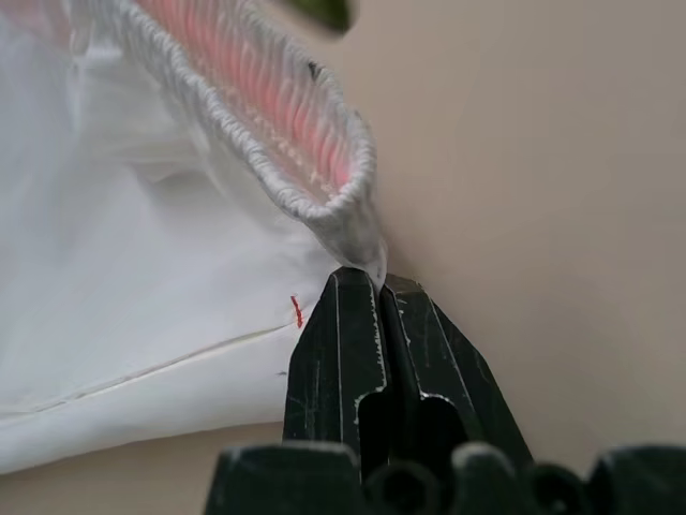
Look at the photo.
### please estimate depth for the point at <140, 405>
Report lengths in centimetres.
12.2 cm from the camera.

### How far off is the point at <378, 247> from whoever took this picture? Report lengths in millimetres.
Estimated at 88 mm.

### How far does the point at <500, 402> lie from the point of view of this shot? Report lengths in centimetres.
5.9 cm, roughly.

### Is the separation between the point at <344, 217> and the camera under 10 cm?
yes

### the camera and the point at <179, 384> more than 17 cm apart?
no

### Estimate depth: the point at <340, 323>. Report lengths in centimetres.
Maybe 6.8 cm.

